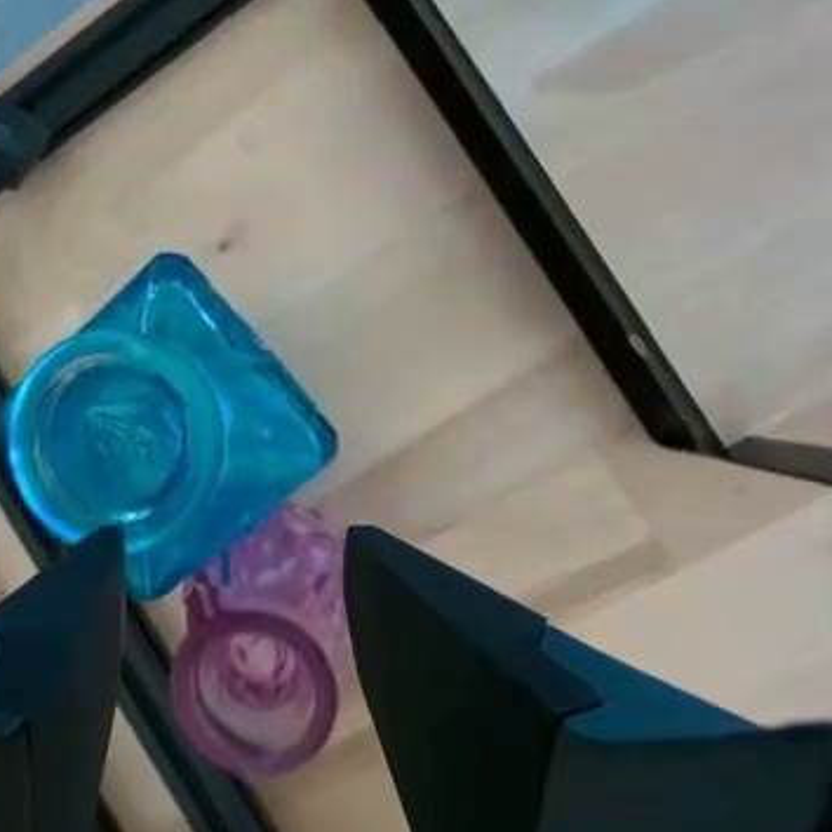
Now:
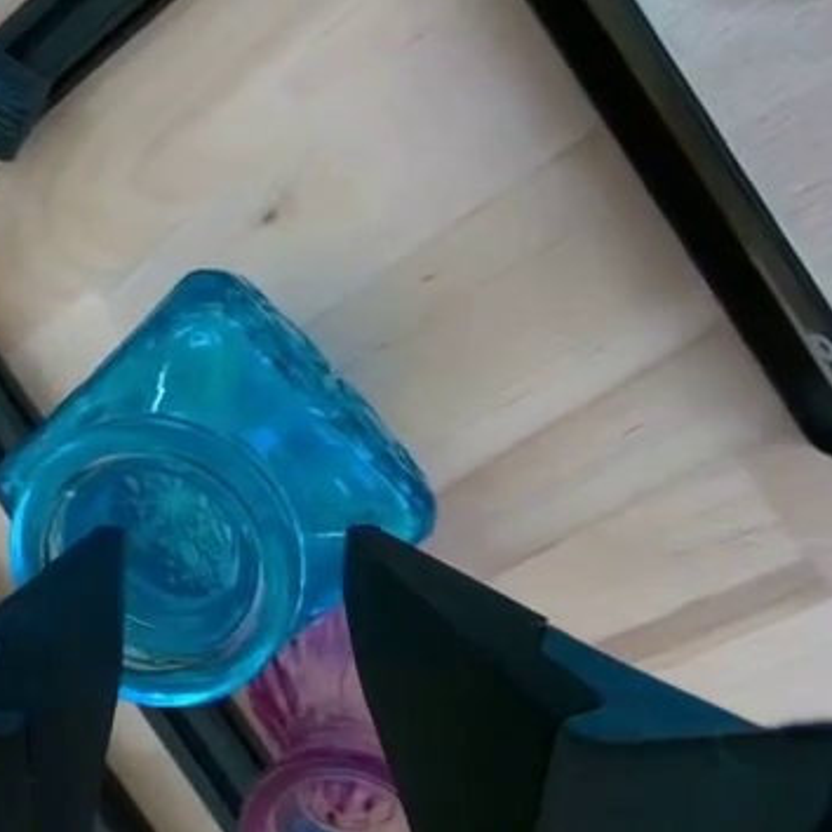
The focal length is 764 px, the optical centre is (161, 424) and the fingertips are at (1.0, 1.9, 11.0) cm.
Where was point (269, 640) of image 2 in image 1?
[189, 506]
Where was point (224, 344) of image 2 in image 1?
[176, 306]
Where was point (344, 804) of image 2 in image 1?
[260, 663]
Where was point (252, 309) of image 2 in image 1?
[204, 284]
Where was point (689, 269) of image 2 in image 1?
[551, 297]
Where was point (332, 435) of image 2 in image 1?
[261, 383]
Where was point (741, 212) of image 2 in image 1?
[572, 242]
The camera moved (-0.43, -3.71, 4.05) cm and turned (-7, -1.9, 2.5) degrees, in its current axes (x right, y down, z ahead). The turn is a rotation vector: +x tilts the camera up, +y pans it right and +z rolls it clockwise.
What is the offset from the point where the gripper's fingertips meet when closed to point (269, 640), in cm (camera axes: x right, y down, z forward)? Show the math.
In image 1: (189, 506)
Lens distortion: small
Corrected for the turn = (189, 506) rotated by (7, 1.9, -2.5) degrees = (216, 411)
Parallax in y = 411 - 640 = -229 px
Pixels from centre = 411 - 424 = -13 px
Depth = (focal length * move down - pixels from centre * move ahead) / parallax = (764 * (-3.71) - (-13) * 4.05) / (-229) = (-2834.44 - (-52.65)) / (-229) = -2781.79 / (-229) = 12.1 cm
Right of the camera = (x - centre x) * depth / focal length = (269 - 161) * 12.1 / 764 = 1.7 cm
Down from the camera = (y - centre y) * depth / focal length = (640 - 424) * 12.1 / 764 = 3.4 cm
Offset = (right, down, depth) - fingertips = (1.7, 3.4, 12.1) - (1.0, 1.9, 11.0) = (0.7, 1.5, 1.1) cm
Between the fingers? no
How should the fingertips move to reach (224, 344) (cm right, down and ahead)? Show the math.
In image 1: (176, 306)
Lens distortion: small
Corrected for the turn = (176, 306) rotated by (7, 1.9, -2.5) degrees = (195, 207)
Parallax in y = 207 - 344 = -137 px
Pixels from centre = 207 - 424 = -217 px
Depth = (focal length * move down - pixels from centre * move ahead) / parallax = (764 * (-3.71) - (-217) * 4.05) / (-137) = (-2834.44 - (-878.85)) / (-137) = -1955.59 / (-137) = 14.3 cm
Right of the camera = (x - centre x) * depth / focal length = (224 - 161) * 14.3 / 764 = 1.2 cm
Down from the camera = (y - centre y) * depth / focal length = (344 - 424) * 14.3 / 764 = -1.5 cm
Offset = (right, down, depth) - fingertips = (1.2, -1.5, 14.3) - (1.0, 1.9, 11.0) = (0.2, -3.4, 3.3) cm
Between the fingers? no
